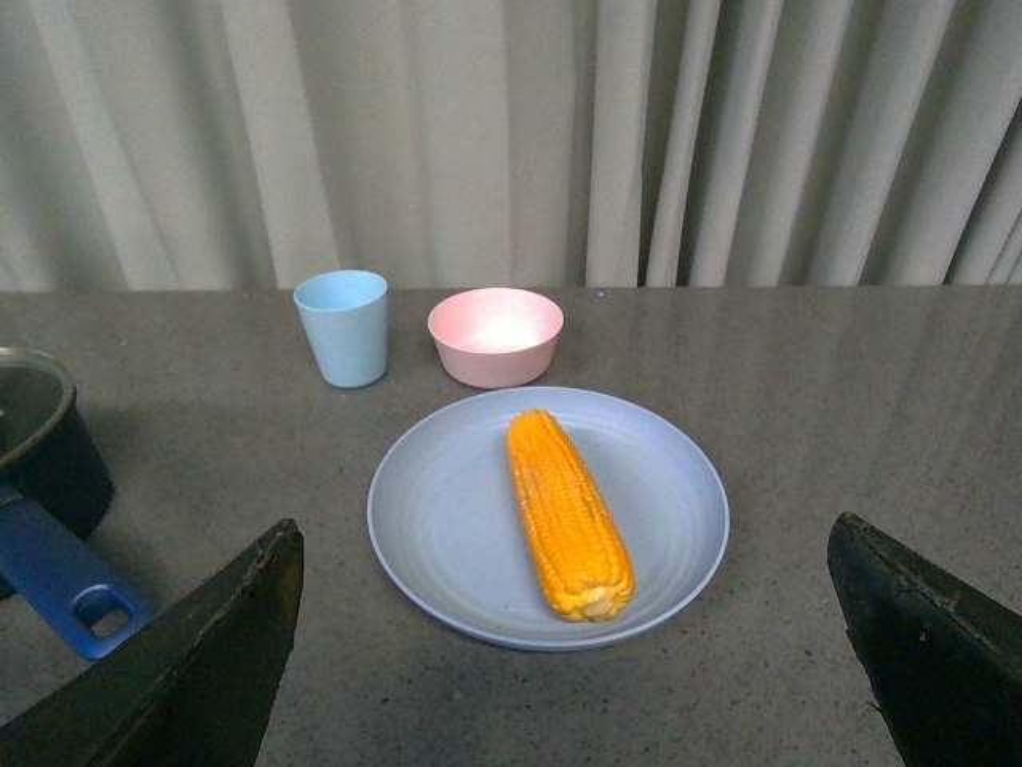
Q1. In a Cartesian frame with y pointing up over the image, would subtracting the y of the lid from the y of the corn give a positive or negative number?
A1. Negative.

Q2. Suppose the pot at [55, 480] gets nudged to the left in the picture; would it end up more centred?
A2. No.

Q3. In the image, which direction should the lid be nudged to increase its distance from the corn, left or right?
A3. Left.

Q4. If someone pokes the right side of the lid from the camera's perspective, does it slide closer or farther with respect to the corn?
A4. Farther.

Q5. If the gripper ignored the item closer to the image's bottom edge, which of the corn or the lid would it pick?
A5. The lid.

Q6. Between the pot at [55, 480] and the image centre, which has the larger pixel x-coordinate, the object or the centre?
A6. The centre.

